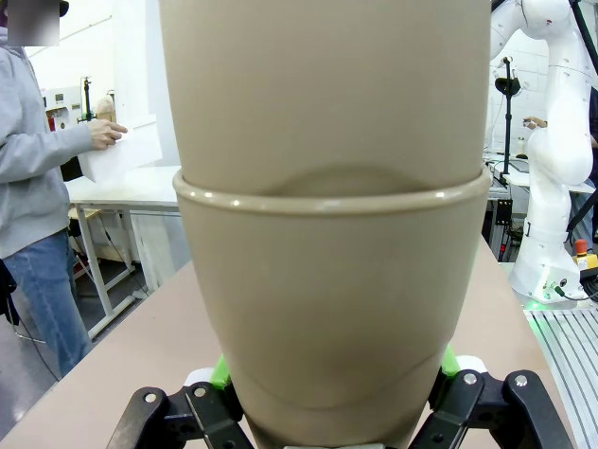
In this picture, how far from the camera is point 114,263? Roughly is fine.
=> about 2720 millimeters
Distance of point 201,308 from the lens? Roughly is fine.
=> about 508 millimeters
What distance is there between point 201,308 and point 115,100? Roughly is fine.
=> about 1707 millimeters
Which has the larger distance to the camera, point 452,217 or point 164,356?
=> point 164,356
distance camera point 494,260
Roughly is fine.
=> about 607 millimeters
